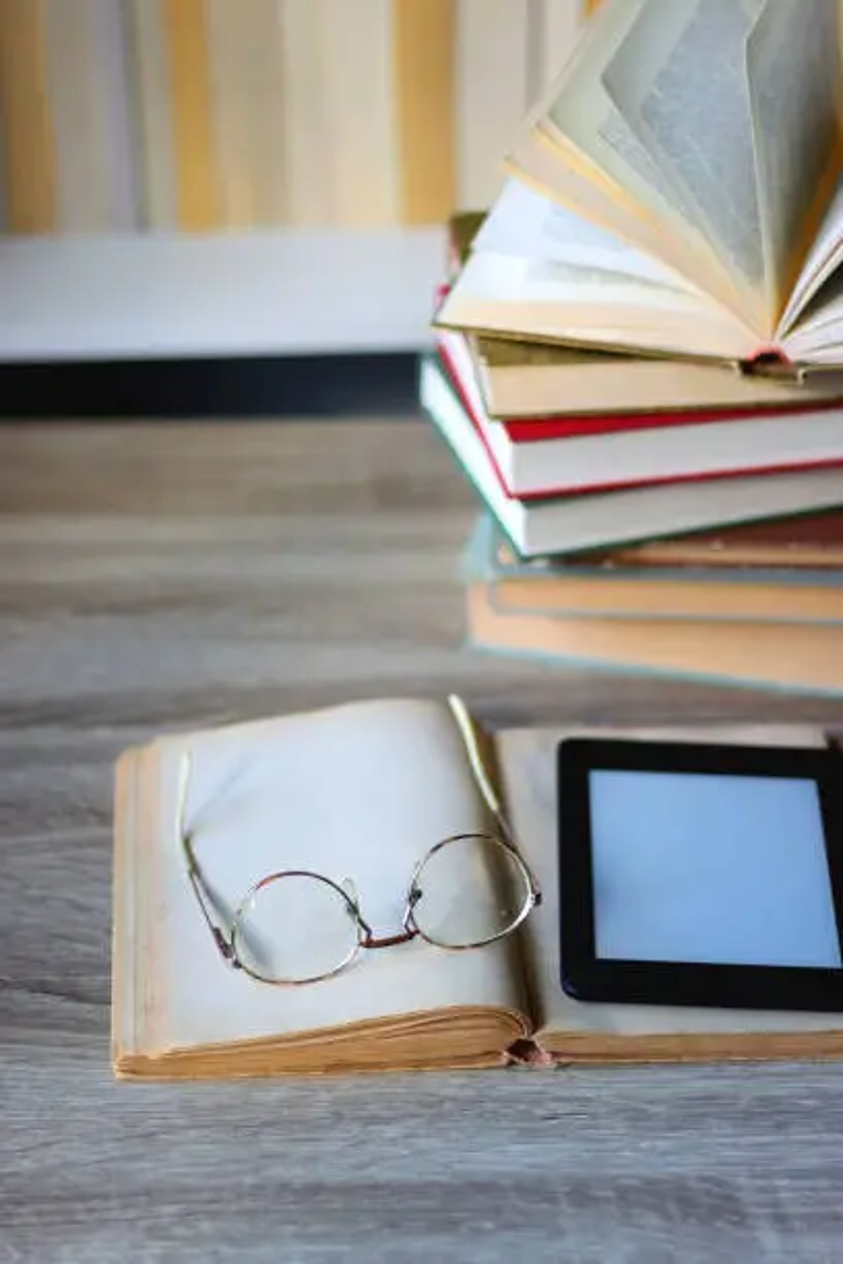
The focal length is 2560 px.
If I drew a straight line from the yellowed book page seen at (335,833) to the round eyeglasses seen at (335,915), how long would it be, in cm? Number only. 5
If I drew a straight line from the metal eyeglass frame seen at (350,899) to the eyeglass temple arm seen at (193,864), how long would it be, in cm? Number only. 7
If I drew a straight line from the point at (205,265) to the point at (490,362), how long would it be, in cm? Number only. 34
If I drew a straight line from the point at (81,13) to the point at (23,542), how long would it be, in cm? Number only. 27
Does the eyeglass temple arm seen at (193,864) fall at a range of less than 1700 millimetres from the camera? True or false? True.
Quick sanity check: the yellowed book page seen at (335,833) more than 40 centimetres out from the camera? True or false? True.
